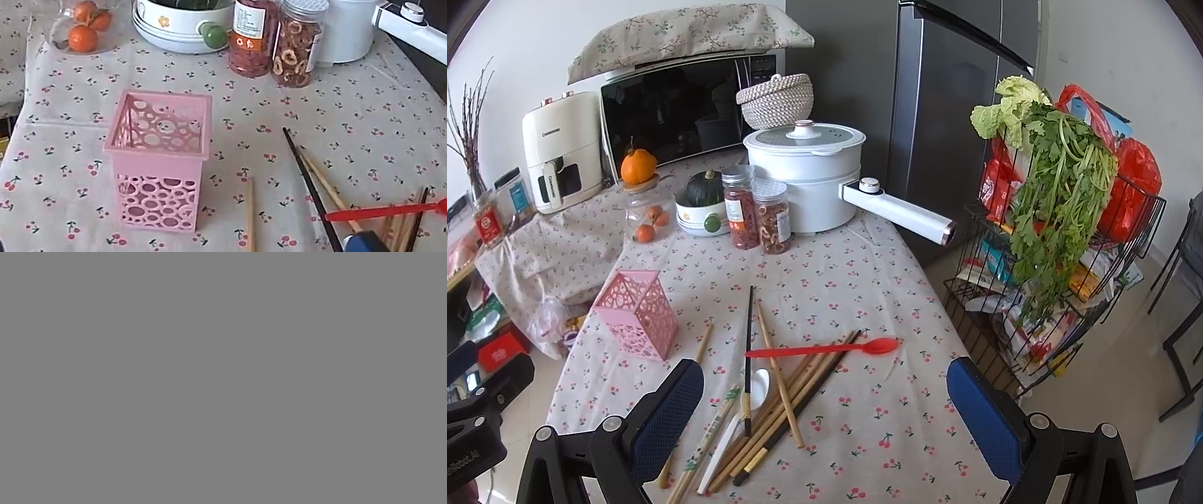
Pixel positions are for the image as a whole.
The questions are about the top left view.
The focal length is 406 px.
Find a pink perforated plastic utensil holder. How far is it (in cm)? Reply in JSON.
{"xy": [161, 165], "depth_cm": 29.7}
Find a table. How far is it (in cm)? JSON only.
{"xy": [85, 76], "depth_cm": 52.2}
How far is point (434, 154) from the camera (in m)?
0.430
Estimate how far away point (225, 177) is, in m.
0.404
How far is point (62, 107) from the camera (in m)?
0.472
